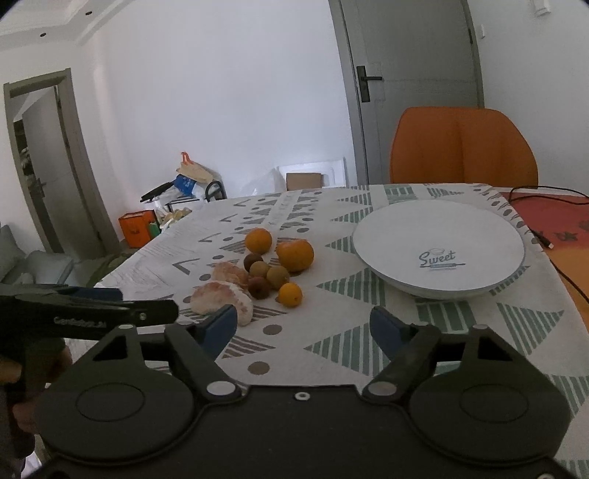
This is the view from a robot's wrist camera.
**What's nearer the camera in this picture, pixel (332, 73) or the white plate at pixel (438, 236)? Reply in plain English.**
Of the white plate at pixel (438, 236) and pixel (332, 73), the one nearer the lens is the white plate at pixel (438, 236).

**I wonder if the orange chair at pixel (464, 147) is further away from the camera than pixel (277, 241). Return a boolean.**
true

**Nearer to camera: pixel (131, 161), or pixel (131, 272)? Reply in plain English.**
Looking at pixel (131, 161) and pixel (131, 272), the camera sits closer to pixel (131, 272).

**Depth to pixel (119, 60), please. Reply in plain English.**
In camera coordinates, pixel (119, 60) has a depth of 1.58 metres.

